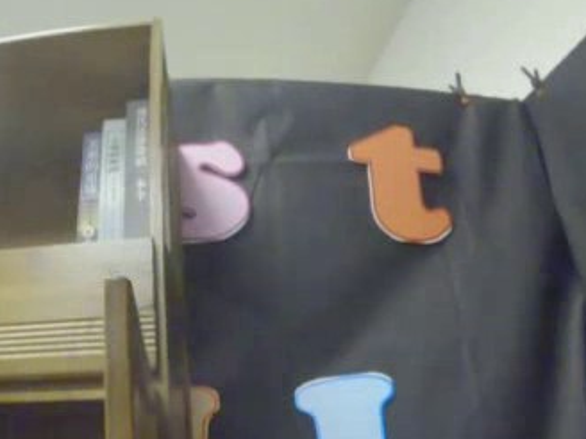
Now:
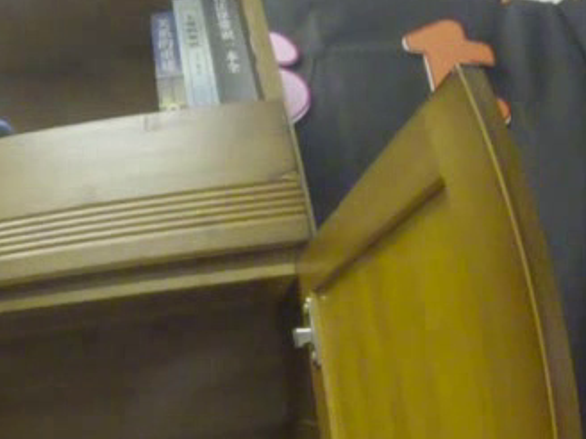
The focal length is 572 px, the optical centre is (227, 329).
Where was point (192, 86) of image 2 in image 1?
[104, 211]
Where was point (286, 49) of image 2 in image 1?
[233, 159]
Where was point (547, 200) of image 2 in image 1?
[477, 309]
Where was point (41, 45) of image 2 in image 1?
[8, 148]
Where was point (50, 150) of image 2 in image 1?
out of view
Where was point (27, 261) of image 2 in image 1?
out of view
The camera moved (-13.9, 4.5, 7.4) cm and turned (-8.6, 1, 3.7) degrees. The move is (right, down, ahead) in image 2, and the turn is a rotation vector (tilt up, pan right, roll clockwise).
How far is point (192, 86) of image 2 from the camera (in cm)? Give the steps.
Same point in image 1: (104, 211)
Lens distortion: too large to triangulate
Depth ~ 57.5 cm
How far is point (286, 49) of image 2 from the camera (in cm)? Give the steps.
Same point in image 1: (233, 159)
Lens distortion: too large to triangulate
Depth ~ 90.3 cm
